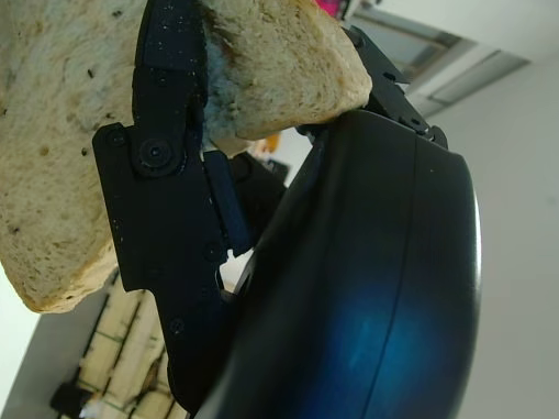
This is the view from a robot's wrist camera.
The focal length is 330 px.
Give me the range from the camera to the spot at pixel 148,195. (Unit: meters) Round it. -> approximately 0.07m
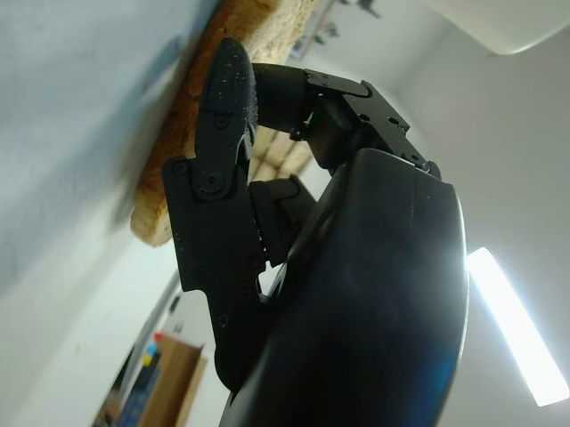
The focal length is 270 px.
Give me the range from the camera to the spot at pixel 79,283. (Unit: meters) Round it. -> approximately 0.11m
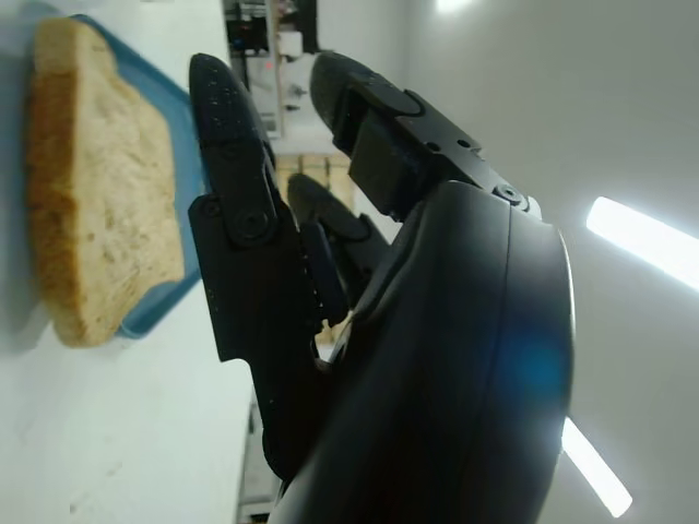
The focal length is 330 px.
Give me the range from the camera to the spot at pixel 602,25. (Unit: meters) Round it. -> approximately 2.15m
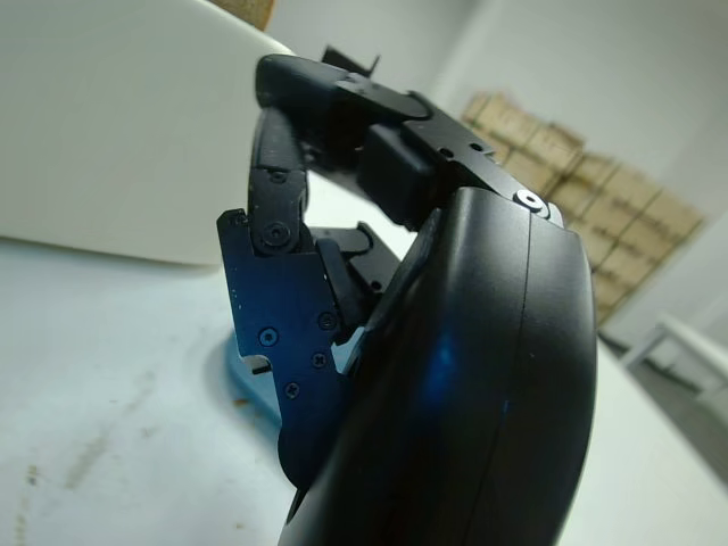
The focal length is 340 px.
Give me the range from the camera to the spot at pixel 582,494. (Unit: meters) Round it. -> approximately 0.26m
